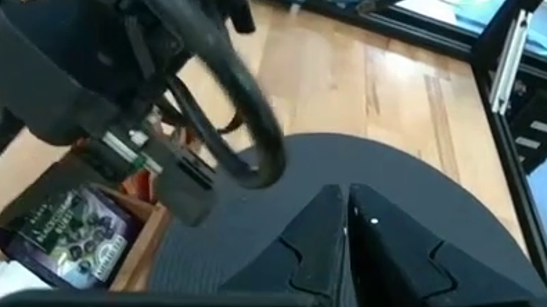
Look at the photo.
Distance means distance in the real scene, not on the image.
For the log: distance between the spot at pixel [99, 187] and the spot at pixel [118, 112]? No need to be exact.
7 inches
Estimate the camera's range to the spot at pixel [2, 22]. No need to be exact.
7 inches
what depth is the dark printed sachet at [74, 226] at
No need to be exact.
12 inches
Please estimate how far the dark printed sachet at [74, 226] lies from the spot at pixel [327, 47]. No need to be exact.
17 inches
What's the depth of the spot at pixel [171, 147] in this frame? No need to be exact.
10 inches
